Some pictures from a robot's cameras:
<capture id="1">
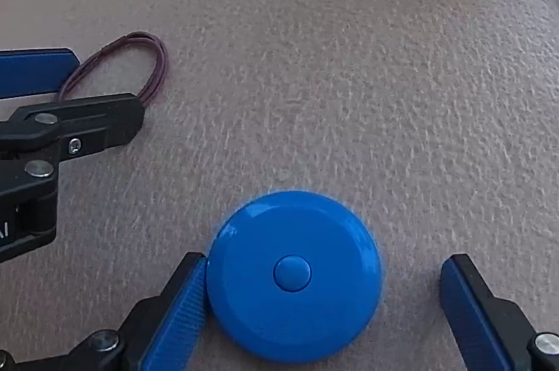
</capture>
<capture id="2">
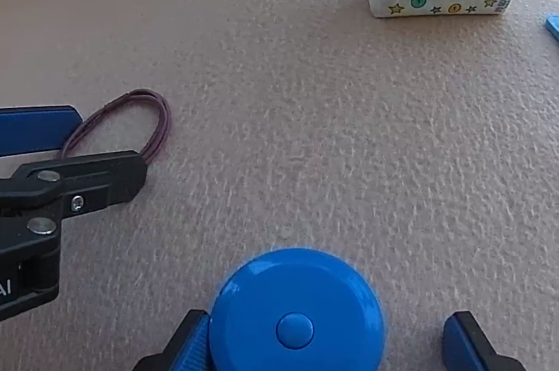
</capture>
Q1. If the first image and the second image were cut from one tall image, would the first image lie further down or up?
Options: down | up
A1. down

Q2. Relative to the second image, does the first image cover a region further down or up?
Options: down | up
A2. down

